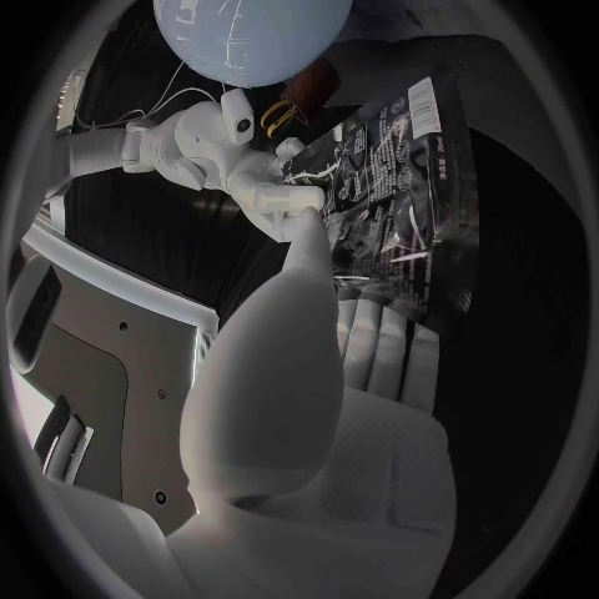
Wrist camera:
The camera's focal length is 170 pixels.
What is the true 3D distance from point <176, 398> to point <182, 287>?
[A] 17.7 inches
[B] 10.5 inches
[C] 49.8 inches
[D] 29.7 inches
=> [D]
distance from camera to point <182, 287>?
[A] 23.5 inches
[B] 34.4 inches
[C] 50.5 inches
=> [C]
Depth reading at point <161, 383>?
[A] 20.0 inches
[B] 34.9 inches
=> [B]
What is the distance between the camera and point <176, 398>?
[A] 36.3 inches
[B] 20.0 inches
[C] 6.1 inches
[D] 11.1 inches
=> [A]
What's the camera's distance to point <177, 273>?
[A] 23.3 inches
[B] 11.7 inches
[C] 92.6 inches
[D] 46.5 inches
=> [D]
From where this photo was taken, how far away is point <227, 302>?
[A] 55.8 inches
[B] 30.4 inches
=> [A]
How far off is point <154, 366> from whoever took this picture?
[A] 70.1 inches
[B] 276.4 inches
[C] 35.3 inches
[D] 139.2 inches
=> [C]
